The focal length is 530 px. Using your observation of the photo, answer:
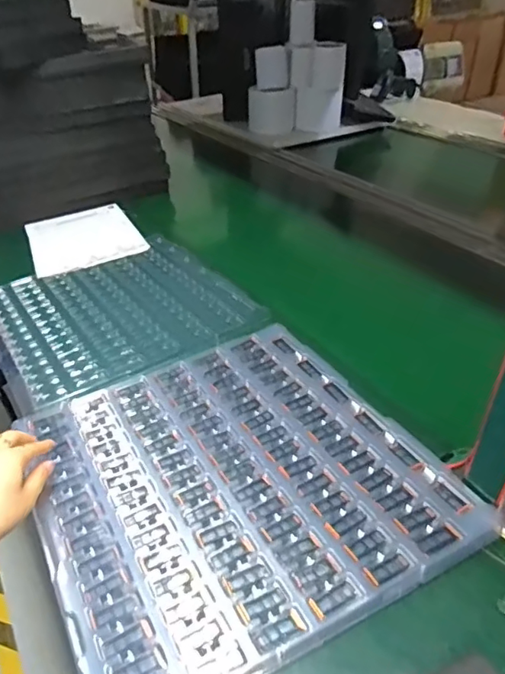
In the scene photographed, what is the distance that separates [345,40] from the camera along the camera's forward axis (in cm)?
160.8

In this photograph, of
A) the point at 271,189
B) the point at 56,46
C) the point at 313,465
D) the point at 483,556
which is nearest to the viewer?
the point at 483,556

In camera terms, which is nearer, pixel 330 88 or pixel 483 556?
pixel 483 556

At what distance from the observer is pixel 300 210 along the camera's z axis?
1.82 metres

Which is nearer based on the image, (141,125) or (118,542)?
(118,542)

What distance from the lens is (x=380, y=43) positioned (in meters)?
2.34

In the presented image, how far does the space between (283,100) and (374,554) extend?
59.20 inches

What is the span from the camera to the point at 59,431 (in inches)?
23.99

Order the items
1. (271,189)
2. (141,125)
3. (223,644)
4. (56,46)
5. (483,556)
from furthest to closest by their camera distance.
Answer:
(271,189) > (141,125) > (56,46) > (483,556) > (223,644)

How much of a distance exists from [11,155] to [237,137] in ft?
2.75

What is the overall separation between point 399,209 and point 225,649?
148.2 cm

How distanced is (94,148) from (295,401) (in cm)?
82.8

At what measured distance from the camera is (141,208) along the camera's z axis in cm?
132.7

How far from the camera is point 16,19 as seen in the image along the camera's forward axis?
93.6 cm

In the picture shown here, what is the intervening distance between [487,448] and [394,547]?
0.413 feet

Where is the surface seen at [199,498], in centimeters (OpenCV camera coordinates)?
(-5.5, 16.6, 52.5)

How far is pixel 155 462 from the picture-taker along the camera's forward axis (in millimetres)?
568

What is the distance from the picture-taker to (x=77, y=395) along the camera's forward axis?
0.69m

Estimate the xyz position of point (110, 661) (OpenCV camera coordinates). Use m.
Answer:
(-0.113, 0.260, 0.393)

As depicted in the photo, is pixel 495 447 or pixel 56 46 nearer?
pixel 495 447

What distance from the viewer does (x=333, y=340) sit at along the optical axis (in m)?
1.89

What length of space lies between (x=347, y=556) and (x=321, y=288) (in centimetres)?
146.6

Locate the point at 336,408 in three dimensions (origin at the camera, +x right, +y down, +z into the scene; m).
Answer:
(0.097, 0.086, 0.627)
